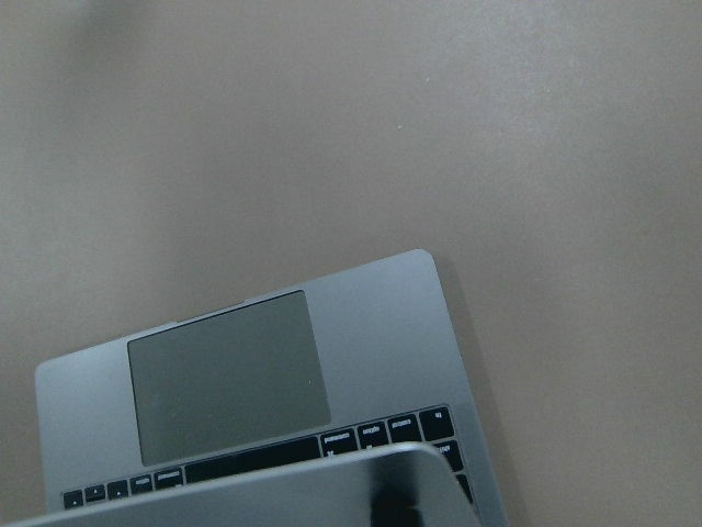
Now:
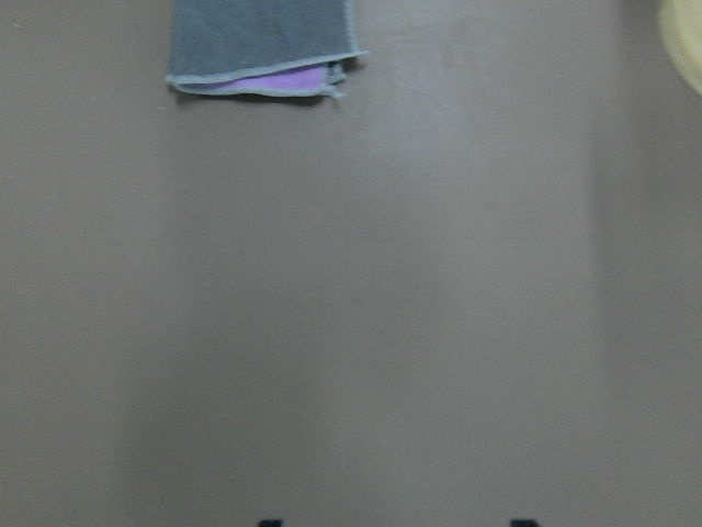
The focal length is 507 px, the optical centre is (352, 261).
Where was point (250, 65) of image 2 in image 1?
out of view
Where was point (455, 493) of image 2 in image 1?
out of view
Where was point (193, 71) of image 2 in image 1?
out of view
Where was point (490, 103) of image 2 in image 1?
out of view
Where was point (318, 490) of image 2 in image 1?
out of view
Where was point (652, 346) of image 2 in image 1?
out of view
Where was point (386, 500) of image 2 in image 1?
out of view
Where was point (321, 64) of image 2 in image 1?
out of view
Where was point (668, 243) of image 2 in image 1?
out of view
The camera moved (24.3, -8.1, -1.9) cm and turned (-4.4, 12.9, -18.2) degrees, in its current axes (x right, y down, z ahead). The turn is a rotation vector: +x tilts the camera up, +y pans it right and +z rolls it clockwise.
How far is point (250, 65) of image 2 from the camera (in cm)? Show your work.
Match in image 1: out of view, so can't triangulate
Estimated depth ≈ 35.4 cm
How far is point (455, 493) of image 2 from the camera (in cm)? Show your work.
Match in image 1: out of view, so can't triangulate
Estimated depth ≈ 32.3 cm
